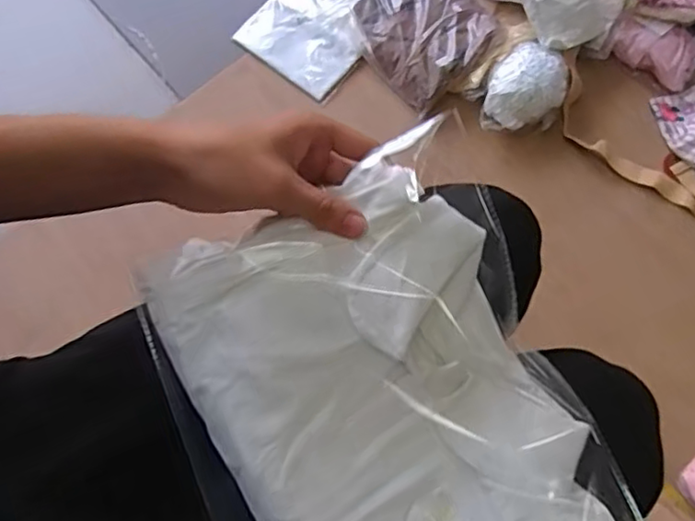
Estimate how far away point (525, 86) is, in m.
1.098
